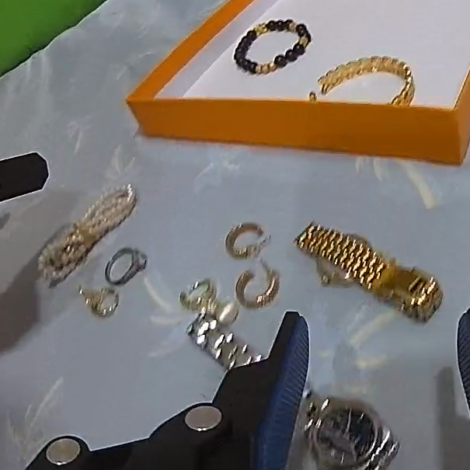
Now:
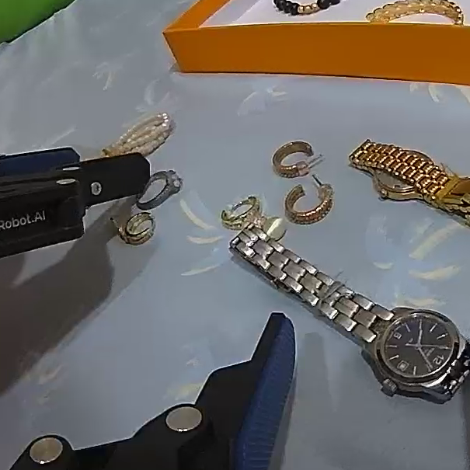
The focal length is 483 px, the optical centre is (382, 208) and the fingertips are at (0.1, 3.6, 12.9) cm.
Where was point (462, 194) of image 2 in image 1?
[394, 286]
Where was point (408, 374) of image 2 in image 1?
[337, 460]
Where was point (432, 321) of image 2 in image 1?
[360, 411]
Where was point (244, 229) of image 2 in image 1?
[198, 315]
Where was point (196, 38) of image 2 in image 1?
[156, 107]
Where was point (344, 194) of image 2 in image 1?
[289, 279]
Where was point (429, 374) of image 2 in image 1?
[355, 461]
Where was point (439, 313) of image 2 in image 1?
[368, 403]
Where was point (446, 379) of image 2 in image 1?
[369, 466]
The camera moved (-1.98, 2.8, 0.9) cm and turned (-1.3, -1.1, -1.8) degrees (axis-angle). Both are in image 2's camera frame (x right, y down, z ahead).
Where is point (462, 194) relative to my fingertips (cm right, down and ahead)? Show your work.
Same point in image 1: (394, 286)
Lens distortion: small
Without the rotation = (394, 286) rotated by (1.3, 1.1, 1.8) degrees = (401, 275)
Parallax in y = 275 - 194 = 81 px
Pixels from centre = 275 - 208 = 67 px
Depth = (focal length * move down - pixels from centre * move ahead) / parallax = (483 * 2.8 - 67 * 0.9) / 81 = (1352.4 - 60.3) / 81 = 1292.1 / 81 = 16.0 cm
Right of the camera = (x - centre x) * depth / focal length = (462 - 382) * 16.0 / 483 = 2.7 cm
Down from the camera = (y - centre y) * depth / focal length = (194 - 208) * 16.0 / 483 = -0.5 cm
From the fingertips = (right, down, depth) - fingertips = (2.7, -0.5, 16.0) - (0.1, 3.6, 12.9) = (2.6, -4.1, 3.1) cm
Is that point where the fingertips would close? no
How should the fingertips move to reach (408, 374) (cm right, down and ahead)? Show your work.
Same point in image 1: (337, 460)
Lens distortion: too large to triangulate
Estimated depth: about 12.2 cm
Right of the camera: about 0.7 cm
Down from the camera: about 4.4 cm
From the fingertips = (right, down, depth) - fingertips = (0.7, 4.4, 12.2) - (0.1, 3.6, 12.9) = (0.6, 0.8, -0.7) cm
Is that point where the fingertips would close? yes
